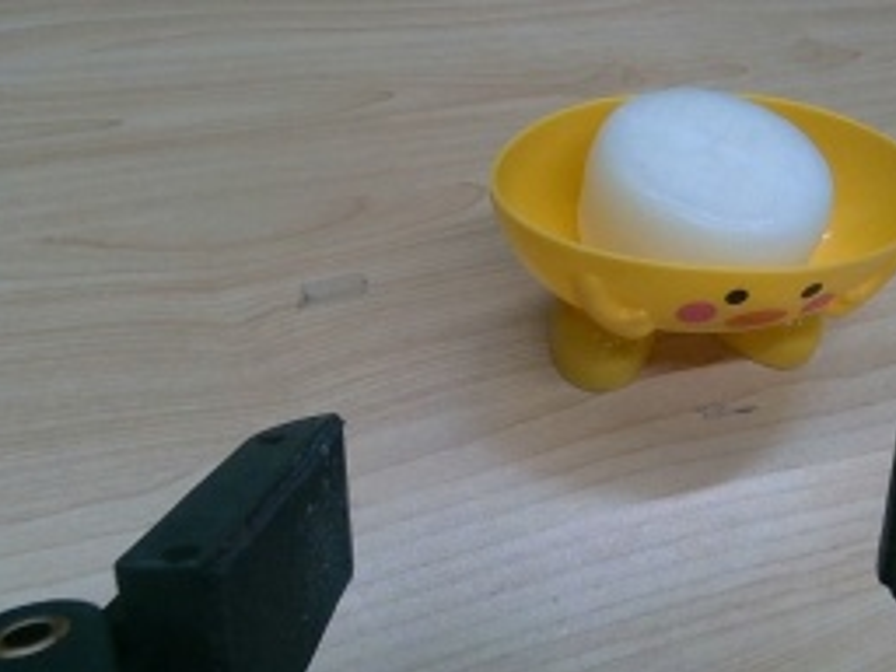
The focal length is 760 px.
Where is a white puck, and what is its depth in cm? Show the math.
Location: (705, 173)
Edges: (586, 166), (830, 188)
Size in pixels = √((830 - 586)² + (188 - 166)²) = 245 px
Physical size ≈ 6.3 cm
Depth = focal length × physical size / size in pixels = 760 × 6.3 / 245 = 19.5 cm
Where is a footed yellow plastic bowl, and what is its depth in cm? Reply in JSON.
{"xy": [631, 285], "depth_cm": 18.5}
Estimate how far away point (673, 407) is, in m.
0.227
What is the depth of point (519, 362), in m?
0.229
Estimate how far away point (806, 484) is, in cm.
21.8
